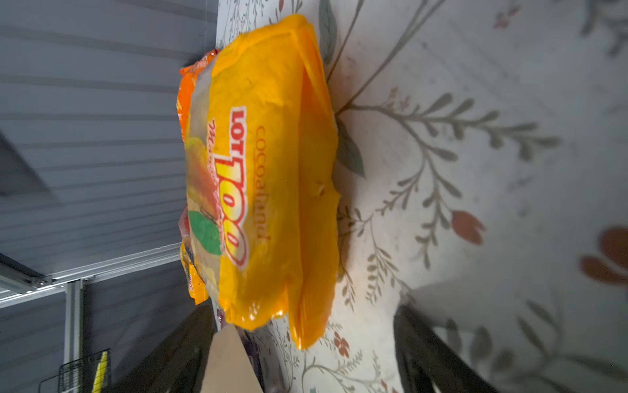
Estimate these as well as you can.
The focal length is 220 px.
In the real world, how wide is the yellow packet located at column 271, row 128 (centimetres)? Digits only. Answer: 5.4
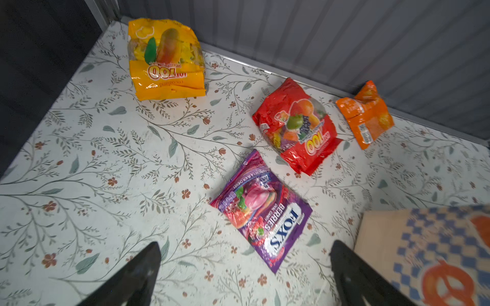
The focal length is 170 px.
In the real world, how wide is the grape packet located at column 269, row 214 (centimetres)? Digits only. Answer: 16.2
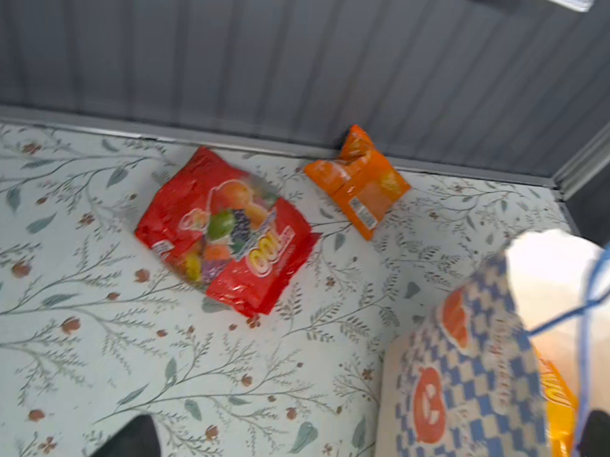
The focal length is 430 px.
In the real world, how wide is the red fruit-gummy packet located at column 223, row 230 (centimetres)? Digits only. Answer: 17.3
